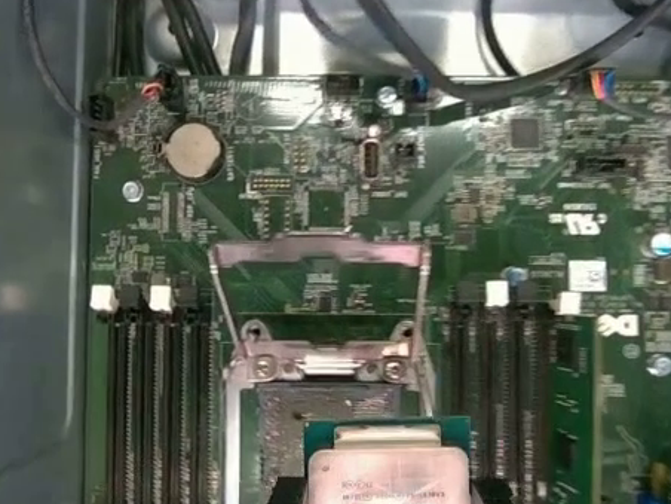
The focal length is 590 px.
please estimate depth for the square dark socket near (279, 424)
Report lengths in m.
0.210 meters

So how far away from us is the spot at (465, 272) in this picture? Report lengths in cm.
21.5 centimeters

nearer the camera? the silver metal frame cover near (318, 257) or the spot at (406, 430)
the spot at (406, 430)

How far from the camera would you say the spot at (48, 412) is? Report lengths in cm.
19.8 centimeters

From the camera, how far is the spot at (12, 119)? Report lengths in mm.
181 millimeters

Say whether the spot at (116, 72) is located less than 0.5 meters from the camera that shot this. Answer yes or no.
yes

